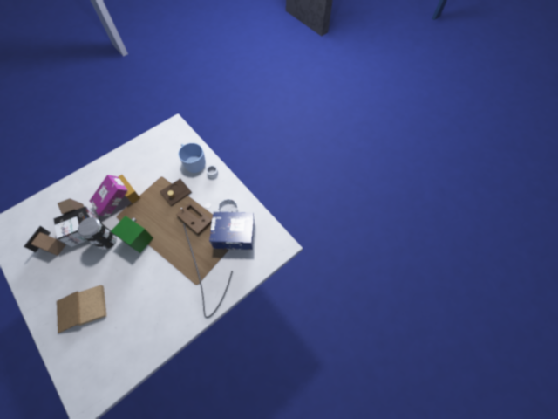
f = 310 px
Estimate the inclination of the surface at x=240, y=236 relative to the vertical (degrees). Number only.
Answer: 89
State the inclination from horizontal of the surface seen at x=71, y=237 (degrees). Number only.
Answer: 89
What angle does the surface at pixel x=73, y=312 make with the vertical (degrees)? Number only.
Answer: 74
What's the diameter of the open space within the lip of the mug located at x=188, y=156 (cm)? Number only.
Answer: 8.7
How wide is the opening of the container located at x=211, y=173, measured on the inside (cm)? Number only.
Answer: 3.4
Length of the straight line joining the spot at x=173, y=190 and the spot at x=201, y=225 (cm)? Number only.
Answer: 19.3
